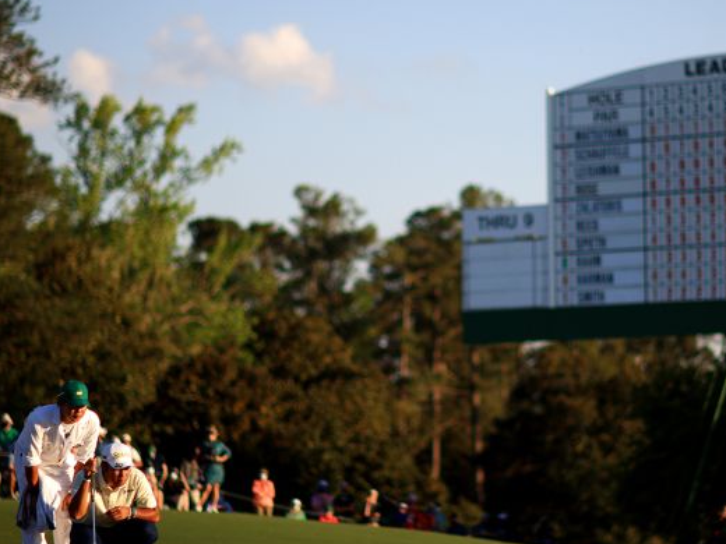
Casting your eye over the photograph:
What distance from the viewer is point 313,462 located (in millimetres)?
62957

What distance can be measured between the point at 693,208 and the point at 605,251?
1.91 m

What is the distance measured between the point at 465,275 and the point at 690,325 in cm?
466

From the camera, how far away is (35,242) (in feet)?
185

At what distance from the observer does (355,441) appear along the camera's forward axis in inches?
2602

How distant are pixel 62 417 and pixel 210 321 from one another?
60.8 m

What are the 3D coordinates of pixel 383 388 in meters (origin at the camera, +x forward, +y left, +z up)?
(70.86, -0.83, -4.77)

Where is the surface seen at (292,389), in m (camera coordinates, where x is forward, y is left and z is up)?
(65.42, 2.65, -4.44)

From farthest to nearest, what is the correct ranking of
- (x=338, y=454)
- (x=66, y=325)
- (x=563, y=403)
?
(x=563, y=403) → (x=338, y=454) → (x=66, y=325)

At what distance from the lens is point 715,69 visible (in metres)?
32.4

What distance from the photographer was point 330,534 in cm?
3133

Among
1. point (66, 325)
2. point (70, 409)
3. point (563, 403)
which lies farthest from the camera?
point (563, 403)

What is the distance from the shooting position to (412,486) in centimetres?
7004

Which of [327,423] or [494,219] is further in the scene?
[327,423]

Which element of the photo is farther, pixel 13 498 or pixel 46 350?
pixel 46 350

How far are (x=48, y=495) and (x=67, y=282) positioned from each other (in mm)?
49612

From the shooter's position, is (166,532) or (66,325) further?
(66,325)

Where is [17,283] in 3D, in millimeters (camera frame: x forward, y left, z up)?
(55287, 10881, -375)

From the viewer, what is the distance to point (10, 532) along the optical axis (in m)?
27.1

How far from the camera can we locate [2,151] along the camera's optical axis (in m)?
55.0

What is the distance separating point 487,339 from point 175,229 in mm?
42420

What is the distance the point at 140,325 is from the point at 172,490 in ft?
87.6

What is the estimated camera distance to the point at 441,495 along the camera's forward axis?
74.0 metres
